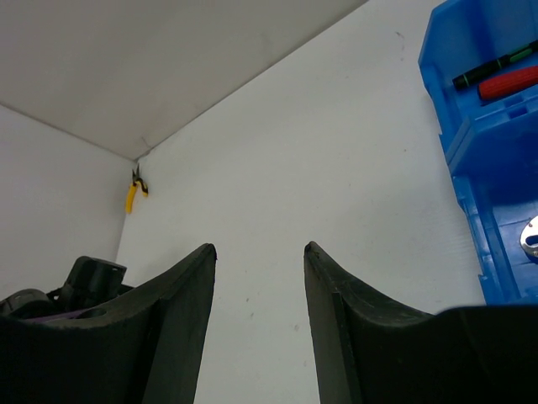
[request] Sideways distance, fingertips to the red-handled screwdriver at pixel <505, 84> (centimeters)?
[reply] 25.4 to the right
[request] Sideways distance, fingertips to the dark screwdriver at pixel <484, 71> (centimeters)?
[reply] 24.7 to the right
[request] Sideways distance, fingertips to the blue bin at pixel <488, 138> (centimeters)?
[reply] 18.1 to the right
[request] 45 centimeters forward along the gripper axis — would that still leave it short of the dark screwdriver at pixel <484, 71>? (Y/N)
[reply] N.
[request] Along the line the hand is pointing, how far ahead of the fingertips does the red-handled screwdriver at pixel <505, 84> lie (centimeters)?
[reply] 23.7
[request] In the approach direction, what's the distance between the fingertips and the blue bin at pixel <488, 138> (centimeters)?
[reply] 12.8
